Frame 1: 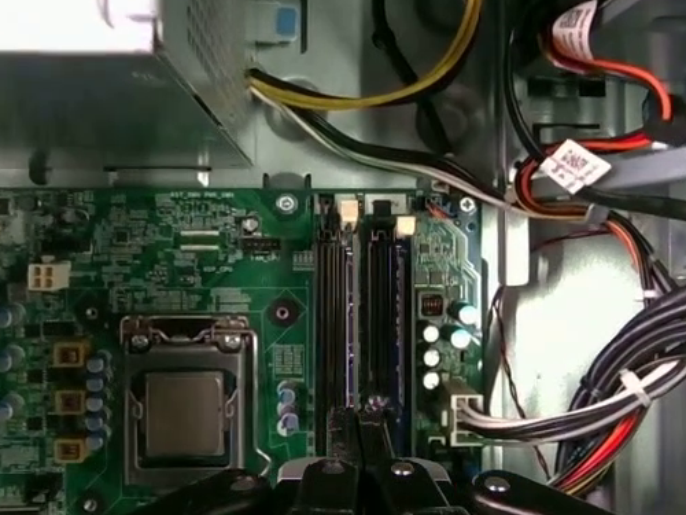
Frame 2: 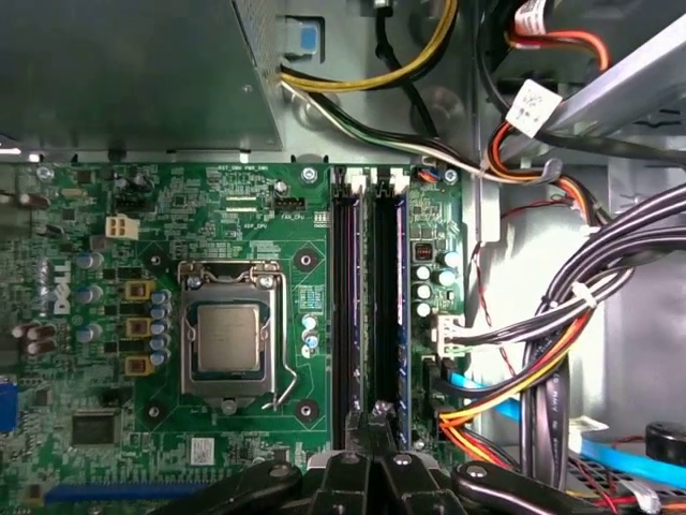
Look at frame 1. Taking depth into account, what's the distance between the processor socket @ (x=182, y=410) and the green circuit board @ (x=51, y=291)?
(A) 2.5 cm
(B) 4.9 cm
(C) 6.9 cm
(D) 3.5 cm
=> C
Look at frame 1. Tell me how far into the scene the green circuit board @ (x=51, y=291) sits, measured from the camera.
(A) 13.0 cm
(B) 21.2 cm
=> B
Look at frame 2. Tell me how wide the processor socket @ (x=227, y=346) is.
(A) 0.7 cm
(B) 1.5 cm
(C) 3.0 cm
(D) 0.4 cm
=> C
